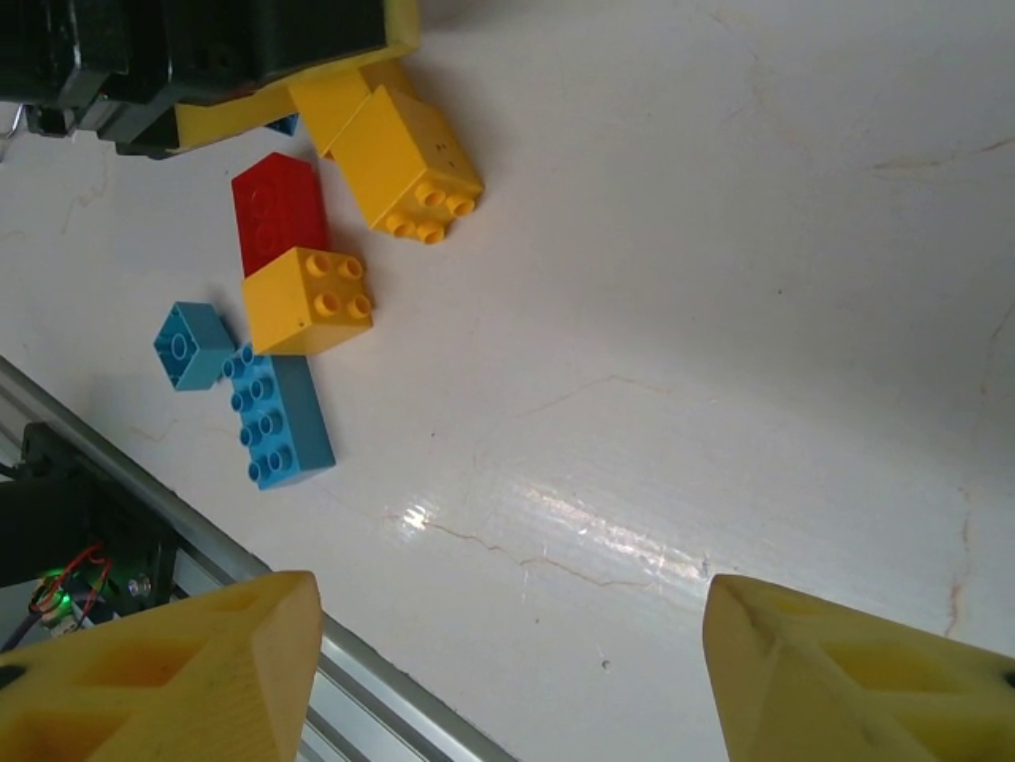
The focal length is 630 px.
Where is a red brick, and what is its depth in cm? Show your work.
Location: (283, 208)
Edge pixels: (237, 217), (325, 204)
Span in pixels = sqrt((325 - 237)^2 + (217 - 204)^2) = 89 px
True span: about 3.8 cm
Distance = focal length * true span / span in pixels = 630 * 3.8 / 89 = 26.9 cm
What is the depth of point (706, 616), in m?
0.09
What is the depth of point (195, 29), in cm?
14.2
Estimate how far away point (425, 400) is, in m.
0.24
